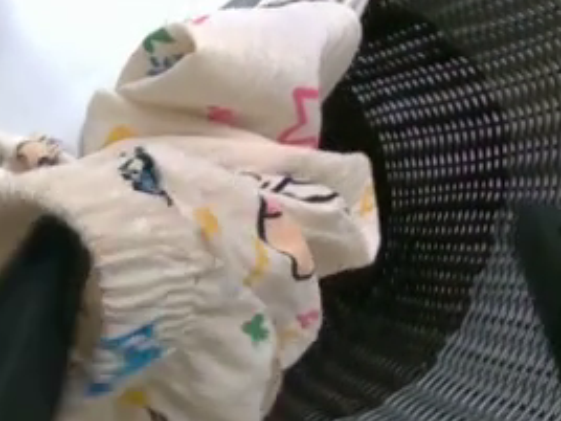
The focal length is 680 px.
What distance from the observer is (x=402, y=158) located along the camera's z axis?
2.471ft

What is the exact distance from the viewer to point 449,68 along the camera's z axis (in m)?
0.66

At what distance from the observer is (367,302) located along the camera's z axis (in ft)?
2.39

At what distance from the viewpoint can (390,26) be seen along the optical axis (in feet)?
2.12

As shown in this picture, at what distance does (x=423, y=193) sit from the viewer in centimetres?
74.8

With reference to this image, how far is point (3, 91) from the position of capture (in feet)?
2.04

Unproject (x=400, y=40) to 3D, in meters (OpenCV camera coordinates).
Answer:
(0.114, -0.163, 0.663)

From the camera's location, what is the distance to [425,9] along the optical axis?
0.61 metres

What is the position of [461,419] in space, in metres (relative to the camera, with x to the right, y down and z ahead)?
(0.138, 0.160, 0.519)

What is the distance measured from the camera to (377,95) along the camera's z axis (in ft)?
2.35

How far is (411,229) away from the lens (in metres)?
0.75

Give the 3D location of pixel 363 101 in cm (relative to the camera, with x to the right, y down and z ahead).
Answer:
(8.7, -11.5, 73.1)
